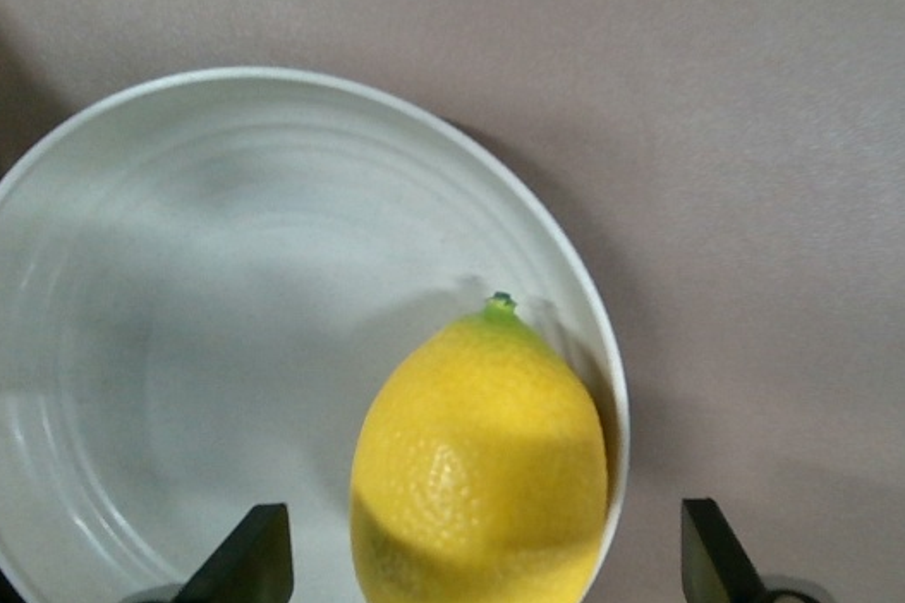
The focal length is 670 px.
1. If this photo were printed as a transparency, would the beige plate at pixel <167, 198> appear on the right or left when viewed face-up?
left
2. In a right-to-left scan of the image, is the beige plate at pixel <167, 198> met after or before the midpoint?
after
